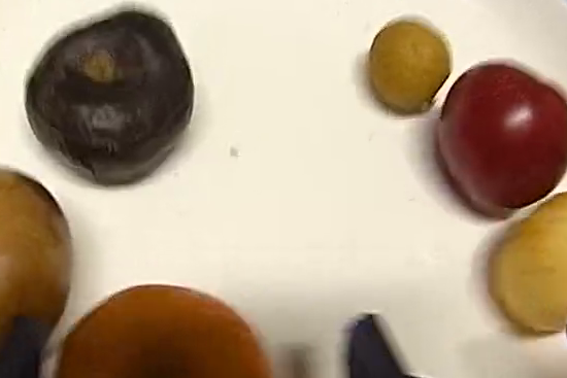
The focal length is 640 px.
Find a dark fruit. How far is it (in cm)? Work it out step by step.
Location: (107, 98)
Endpoints: (37, 138), (188, 63)
Size in the image = sqrt((188 - 37)**2 + (138 - 63)**2) = 169 px
Actual size ~ 4.3 cm
Depth = focal length * actual size / size in the image = 640 * 4.3 / 169 = 16.3 cm
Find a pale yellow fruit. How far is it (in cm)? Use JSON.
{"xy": [558, 263], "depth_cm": 13.8}
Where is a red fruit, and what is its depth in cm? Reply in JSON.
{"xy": [504, 138], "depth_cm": 15.1}
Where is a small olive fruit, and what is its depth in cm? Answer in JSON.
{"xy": [411, 67], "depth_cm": 17.8}
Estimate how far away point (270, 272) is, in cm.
16.0
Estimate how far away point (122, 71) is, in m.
0.157
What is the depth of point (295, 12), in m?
0.207
